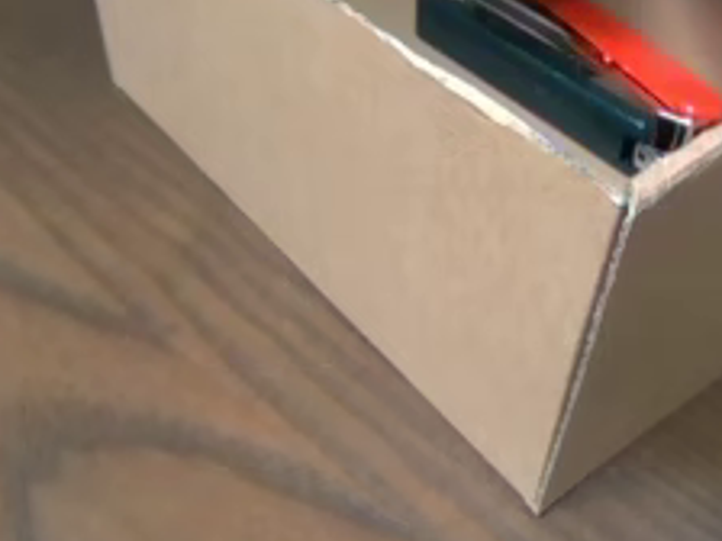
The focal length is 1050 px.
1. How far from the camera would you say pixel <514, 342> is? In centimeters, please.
Its depth is about 20.5 cm.
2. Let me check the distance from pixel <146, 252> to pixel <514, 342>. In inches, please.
About 4.8 in, straight-line.
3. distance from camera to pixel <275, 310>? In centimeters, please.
It's roughly 27.2 cm from the lens.
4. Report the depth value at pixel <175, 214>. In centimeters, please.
About 29.4 cm.
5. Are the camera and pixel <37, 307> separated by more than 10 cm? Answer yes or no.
yes
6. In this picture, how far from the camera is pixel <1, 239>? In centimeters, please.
Pixel <1, 239> sits about 28.7 cm away.
